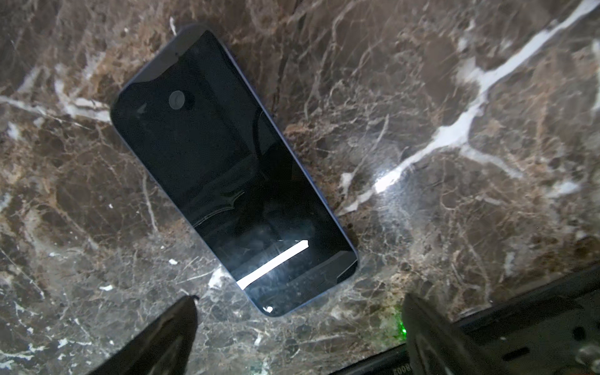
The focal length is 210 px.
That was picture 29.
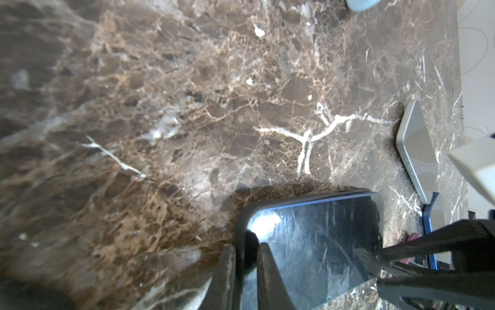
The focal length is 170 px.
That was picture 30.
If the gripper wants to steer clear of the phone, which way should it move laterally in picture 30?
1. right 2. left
2. left
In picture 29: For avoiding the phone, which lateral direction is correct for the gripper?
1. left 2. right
2. right
